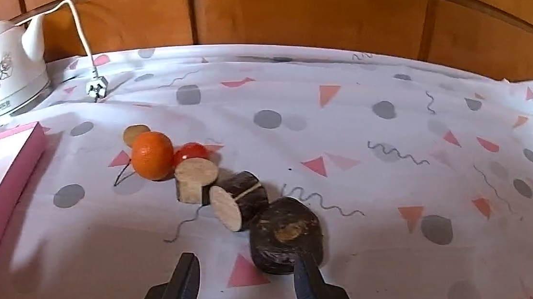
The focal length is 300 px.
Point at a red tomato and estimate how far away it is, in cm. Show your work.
Position in the image: (192, 150)
Opposite edges: (174, 157), (206, 148)
Apparent span = sqrt((206 - 174)^2 + (157 - 148)^2) = 33 px
Physical span ≈ 2.8 cm
Depth = focal length * physical span / apparent span = 300 * 2.8 / 33 = 25.5 cm
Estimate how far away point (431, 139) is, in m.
0.283
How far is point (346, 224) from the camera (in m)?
0.204
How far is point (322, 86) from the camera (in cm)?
31.6
